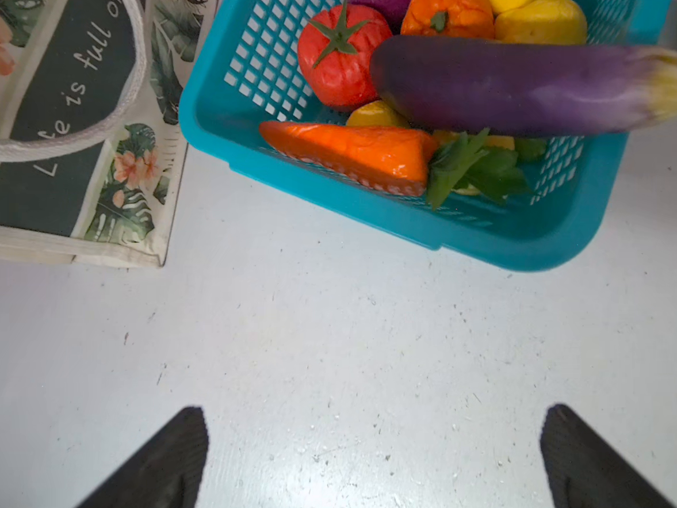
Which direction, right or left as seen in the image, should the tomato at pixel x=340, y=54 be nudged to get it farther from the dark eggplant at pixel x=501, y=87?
Left.
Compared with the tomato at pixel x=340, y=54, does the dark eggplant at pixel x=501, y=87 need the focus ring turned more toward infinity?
No.
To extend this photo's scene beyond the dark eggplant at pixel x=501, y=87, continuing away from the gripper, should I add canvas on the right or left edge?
Right.
